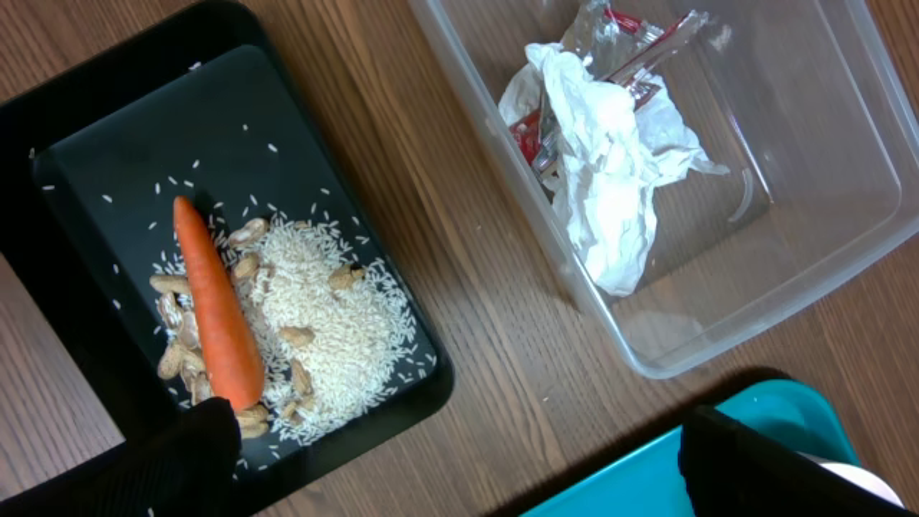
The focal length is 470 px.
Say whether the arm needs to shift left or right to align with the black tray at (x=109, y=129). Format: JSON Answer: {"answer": "left"}
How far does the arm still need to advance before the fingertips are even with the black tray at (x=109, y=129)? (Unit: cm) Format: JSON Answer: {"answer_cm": 22.6}
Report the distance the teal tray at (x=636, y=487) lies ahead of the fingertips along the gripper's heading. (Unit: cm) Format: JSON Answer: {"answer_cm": 15.6}
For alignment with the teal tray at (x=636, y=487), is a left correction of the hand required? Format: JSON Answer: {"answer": false}
